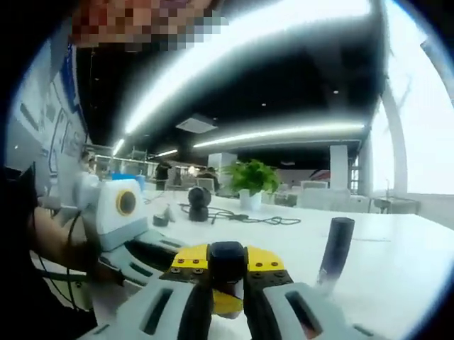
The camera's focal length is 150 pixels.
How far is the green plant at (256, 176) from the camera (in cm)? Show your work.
Real size ≈ 27.7 cm
Opposite edges: (231, 181), (276, 173)
Size in pixels = √((276 - 231)² + (181 - 173)²) = 46 px
Distance from the camera = focal length × real size / size in pixels = 150 × 27.7 / 46 = 90.3 cm
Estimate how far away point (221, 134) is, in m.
4.398
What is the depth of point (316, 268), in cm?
22.7
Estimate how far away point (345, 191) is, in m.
1.160
